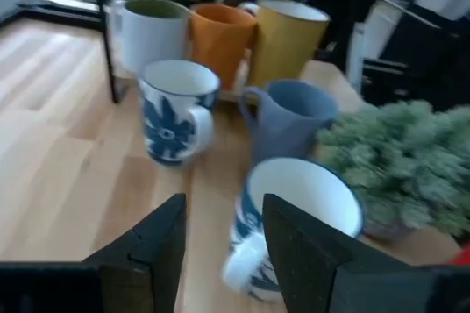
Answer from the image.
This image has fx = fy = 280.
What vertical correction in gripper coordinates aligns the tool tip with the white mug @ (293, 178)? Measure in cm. down: 3.6 cm
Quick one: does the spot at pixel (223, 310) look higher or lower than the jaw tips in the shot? lower
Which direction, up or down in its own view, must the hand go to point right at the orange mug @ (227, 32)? up
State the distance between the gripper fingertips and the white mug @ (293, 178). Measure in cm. approximately 12.9 cm
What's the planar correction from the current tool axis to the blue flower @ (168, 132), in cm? left: 4.7 cm; down: 2.4 cm
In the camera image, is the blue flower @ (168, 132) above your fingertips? yes
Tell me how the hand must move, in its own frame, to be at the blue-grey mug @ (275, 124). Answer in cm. right: 7.3 cm; down: 2.0 cm; forward: 22.2 cm
